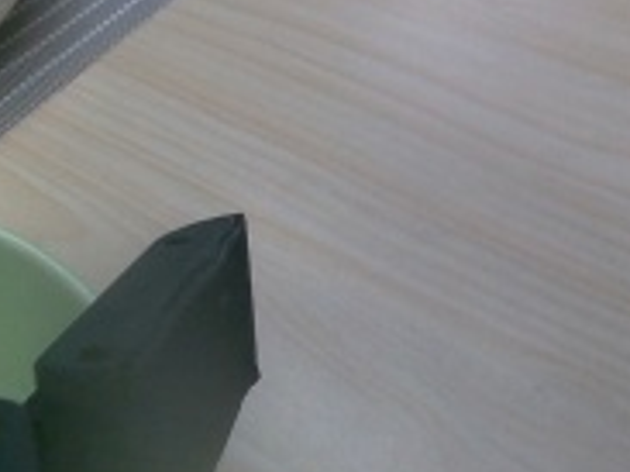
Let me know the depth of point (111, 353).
Around 0.072m.

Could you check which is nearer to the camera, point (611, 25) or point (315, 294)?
Point (315, 294).

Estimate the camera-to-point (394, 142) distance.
Around 0.249m.

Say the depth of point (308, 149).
Around 0.253m.

